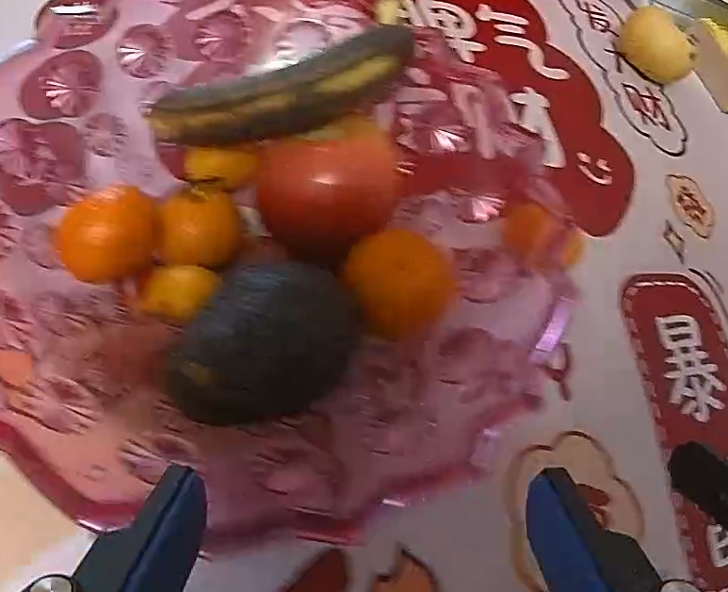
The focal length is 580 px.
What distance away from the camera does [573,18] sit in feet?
1.524

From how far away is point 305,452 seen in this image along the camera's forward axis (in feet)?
0.647

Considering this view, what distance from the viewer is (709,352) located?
329mm

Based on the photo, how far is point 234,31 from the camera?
0.276 metres

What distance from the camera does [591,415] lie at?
285 mm

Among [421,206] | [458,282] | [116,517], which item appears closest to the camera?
[116,517]

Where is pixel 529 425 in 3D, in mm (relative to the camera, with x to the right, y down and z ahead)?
(82, 63, 273)

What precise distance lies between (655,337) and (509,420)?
0.178m

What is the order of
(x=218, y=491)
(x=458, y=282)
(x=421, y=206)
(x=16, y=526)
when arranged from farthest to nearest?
1. (x=421, y=206)
2. (x=458, y=282)
3. (x=16, y=526)
4. (x=218, y=491)

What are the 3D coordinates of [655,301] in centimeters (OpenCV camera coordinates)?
(18.4, 0.1, 33.3)

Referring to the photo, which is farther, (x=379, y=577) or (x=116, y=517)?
(x=379, y=577)

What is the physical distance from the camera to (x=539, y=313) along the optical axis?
0.727 feet

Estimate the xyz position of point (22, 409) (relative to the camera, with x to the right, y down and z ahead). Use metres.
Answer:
(-0.111, 0.036, 0.163)

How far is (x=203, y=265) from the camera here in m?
0.235

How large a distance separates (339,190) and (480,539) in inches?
6.48

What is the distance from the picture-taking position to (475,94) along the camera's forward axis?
27.2cm

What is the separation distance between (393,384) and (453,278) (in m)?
0.059

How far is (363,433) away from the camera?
20.6 cm

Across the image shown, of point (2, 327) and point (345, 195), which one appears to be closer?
point (2, 327)

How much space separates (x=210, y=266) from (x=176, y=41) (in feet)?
0.417

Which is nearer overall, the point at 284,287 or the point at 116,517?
the point at 116,517

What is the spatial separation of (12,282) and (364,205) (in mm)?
148

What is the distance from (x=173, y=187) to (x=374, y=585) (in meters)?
0.211
